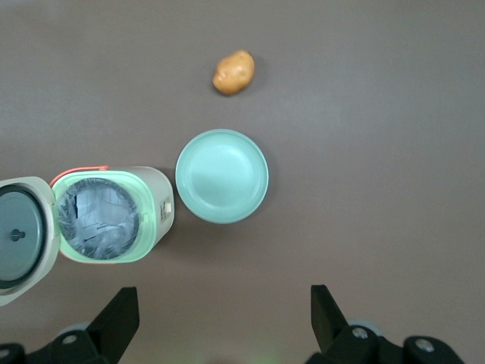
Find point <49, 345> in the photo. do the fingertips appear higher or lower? Higher.
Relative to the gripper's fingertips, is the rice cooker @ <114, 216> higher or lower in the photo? Higher.
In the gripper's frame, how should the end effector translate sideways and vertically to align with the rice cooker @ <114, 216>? 22.0 cm to the left and 5.0 cm down.
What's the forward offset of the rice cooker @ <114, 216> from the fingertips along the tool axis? 34.3 cm.
